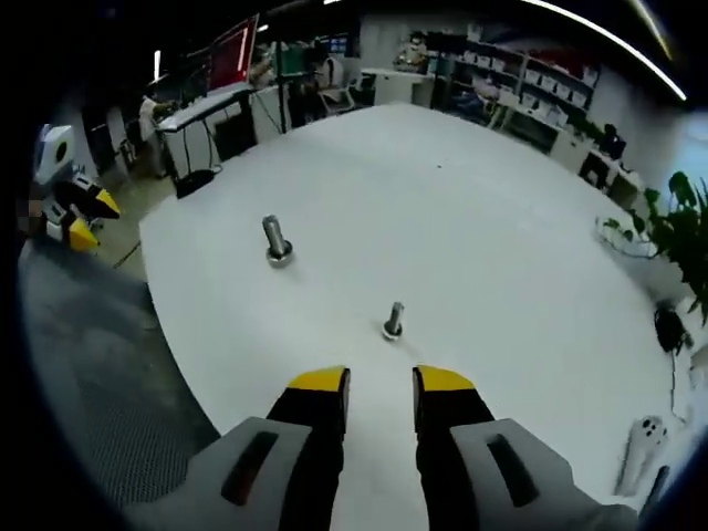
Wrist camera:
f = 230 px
The large stud at (276, 240) and the surface at (551, 152): how much farther off is the second one?
(a) 4.860 m (b) 1.570 m (c) 8.551 m (d) 2.762 m
(b)
how far apart the small stud at (393, 320) and the surface at (309, 160)
(a) 0.231 m (b) 0.430 m
(b)
distance from camera to the small stud at (393, 320)?
(a) 0.216 m (b) 0.800 m (c) 0.415 m
(a)
The surface at (387, 300) is how far from the large stud at (276, 240)?
(a) 0.269 m (b) 0.858 m (c) 0.150 m (d) 0.480 m
(c)
From where the camera sits, does the surface at (198, 392) lie nearer than the surface at (569, 305)?
(a) No (b) Yes
(b)
Assess if the surface at (309, 160) is at a larger distance from the camera than the surface at (387, 300).
(a) Yes (b) No
(a)
